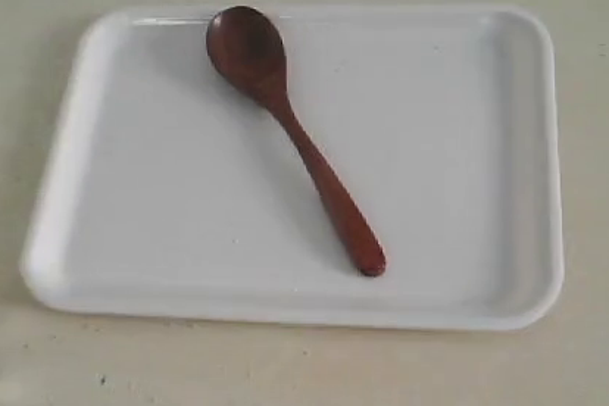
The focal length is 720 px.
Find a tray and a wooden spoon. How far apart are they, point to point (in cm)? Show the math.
Tray: at (180, 209), depth: about 38.5 cm
Wooden spoon: at (241, 40), depth: about 40.9 cm
Offset in the image plane: about 10.3 cm
Depth offset = 40.9 - 38.5 = 2.4 cm
Distance = sqrt(offset in the image plane^2 + depth offset^2) = sqrt(10.3^2 + 2.4^2) = 10.6 cm
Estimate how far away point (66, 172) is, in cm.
39.3
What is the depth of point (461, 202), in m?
0.369
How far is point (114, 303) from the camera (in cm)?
36.0
